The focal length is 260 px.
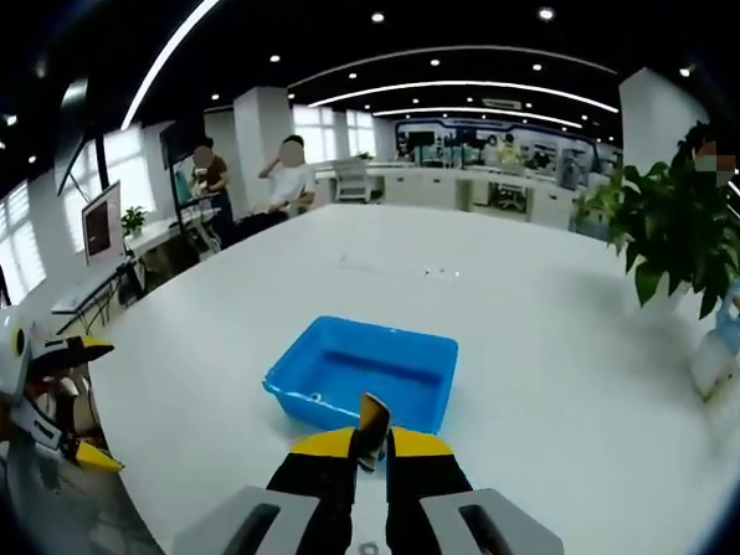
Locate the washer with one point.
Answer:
(369,550)

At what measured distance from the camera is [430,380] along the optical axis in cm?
27.0

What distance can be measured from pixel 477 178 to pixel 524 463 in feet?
8.59

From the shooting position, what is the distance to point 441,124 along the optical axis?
4969mm

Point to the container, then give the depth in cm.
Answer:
(360, 376), 28.6 cm

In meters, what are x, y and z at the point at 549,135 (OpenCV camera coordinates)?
(3.602, -2.979, 3.832)

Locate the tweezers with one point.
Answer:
(371, 419)

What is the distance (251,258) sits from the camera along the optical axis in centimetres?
67.6

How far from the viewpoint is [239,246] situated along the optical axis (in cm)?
79.5

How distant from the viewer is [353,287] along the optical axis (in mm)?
482

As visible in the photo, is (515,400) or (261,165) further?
(261,165)

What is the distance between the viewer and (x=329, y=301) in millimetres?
447

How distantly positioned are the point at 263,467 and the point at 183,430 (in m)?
0.12

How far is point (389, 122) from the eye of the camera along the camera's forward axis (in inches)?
214.35

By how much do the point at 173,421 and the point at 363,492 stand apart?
247 mm

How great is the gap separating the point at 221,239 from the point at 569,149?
221.70 inches

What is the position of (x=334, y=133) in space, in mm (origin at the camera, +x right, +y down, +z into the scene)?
(-799, -3329, 5357)

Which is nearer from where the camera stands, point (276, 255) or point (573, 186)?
point (276, 255)

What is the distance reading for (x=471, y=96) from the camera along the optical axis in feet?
12.96

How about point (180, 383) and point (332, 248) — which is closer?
point (180, 383)
